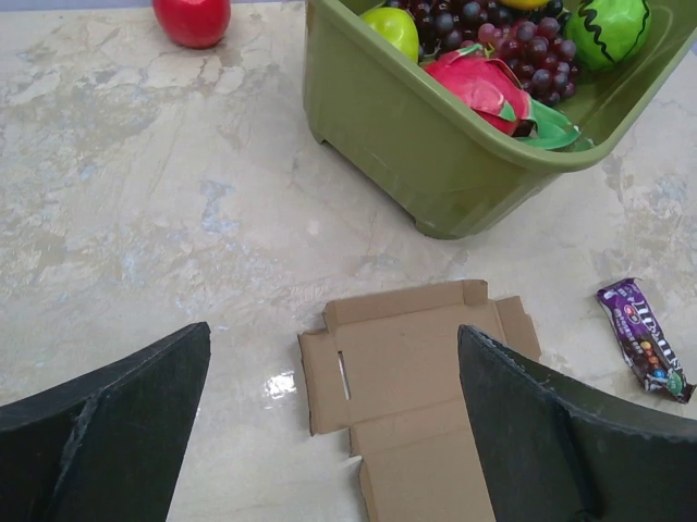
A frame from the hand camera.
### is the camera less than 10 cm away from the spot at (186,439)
no

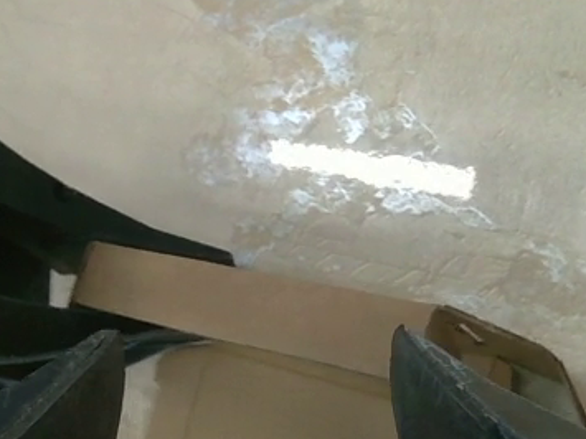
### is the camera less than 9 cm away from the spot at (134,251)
no

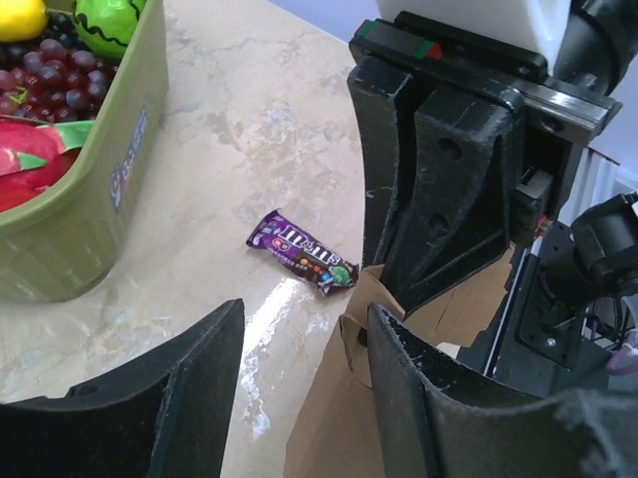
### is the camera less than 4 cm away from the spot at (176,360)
no

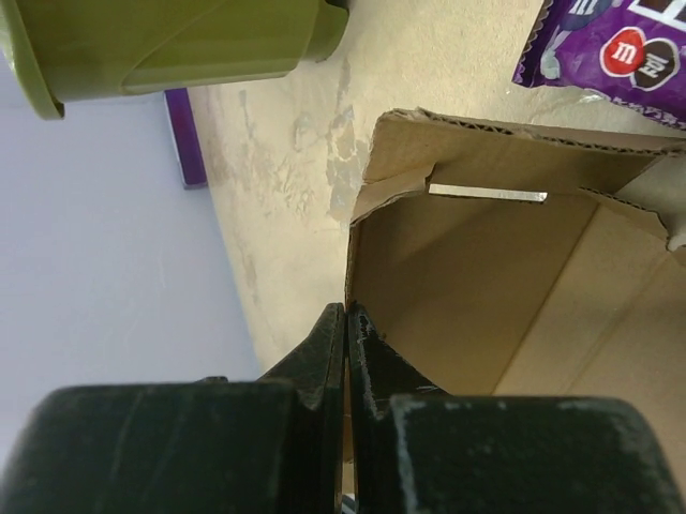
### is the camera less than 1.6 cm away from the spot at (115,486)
no

